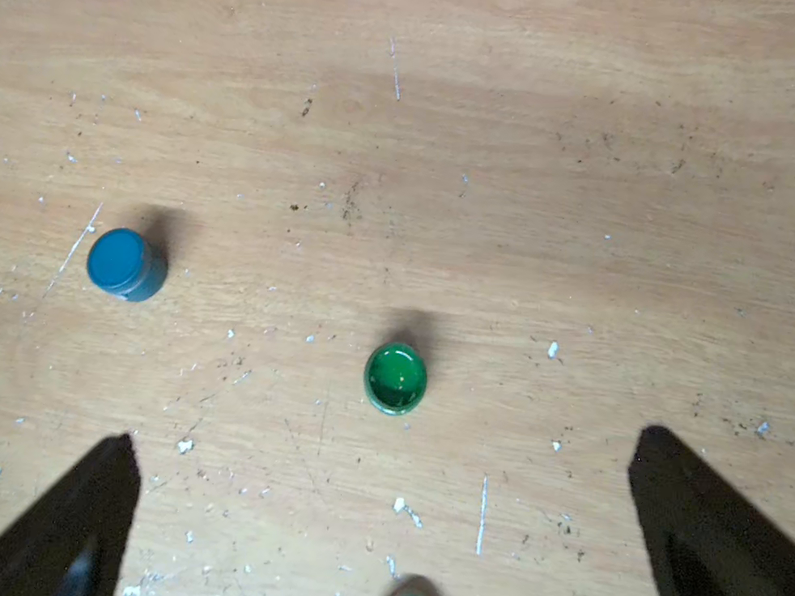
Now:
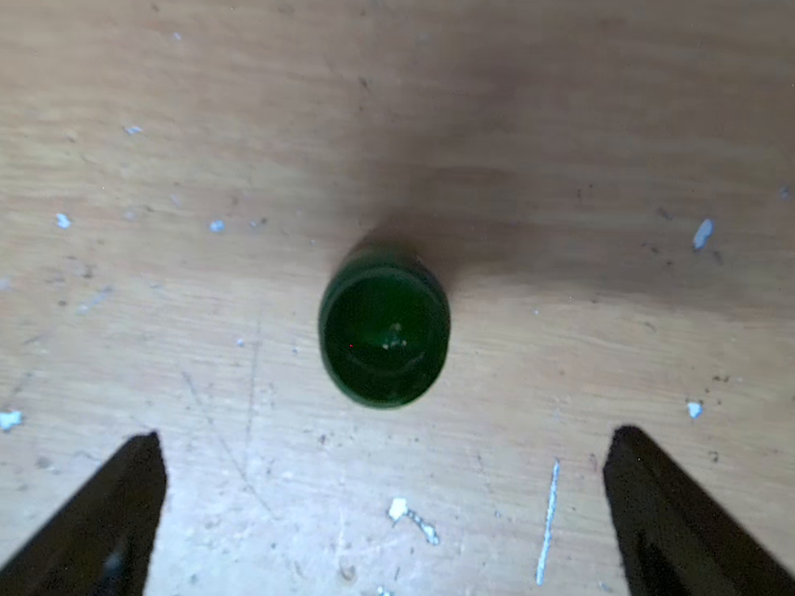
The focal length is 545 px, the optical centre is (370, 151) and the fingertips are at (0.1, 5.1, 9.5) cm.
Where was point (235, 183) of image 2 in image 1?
[321, 316]
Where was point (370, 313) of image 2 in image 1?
[389, 367]
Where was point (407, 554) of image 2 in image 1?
[404, 534]
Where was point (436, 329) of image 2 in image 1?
[422, 383]
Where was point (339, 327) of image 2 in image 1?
[375, 373]
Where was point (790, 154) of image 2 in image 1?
[591, 311]
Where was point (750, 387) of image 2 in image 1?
[584, 433]
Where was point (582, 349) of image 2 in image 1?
[496, 410]
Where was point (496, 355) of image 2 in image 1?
[451, 412]
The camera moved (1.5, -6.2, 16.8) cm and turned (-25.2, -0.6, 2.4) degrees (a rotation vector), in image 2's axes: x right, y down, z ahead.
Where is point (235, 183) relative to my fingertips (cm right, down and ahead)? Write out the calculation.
Match in image 1: (321, 316)
Lens distortion: small, but non-square pixels can throw off triangulation
Estimated depth ≈ 15.9 cm
Right of the camera = (x - centre x) * depth / focal length = (235 - 370) * 15.9 / 545 = -3.9 cm
Down from the camera = (y - centre y) * depth / focal length = (183 - 151) * 15.9 / 545 = 0.9 cm
Offset = (right, down, depth) - fingertips = (-3.9, 0.9, 15.9) - (0.1, 5.1, 9.5) = (-4.0, -4.2, 6.4) cm
If I closed now, would that point be between the fingertips? no
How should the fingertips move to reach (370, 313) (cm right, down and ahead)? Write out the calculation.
Match in image 1: (389, 367)
Lens distortion: small, but non-square pixels can throw off triangulation
Estimated depth ≈ 12.6 cm
Right of the camera ≈ 0.0 cm
Down from the camera ≈ 3.5 cm
Offset = (right, down, depth) - fingertips = (0.0, 3.5, 12.6) - (0.1, 5.1, 9.5) = (-0.1, -1.6, 3.1) cm
If I closed now, would that point be between the fingertips? no
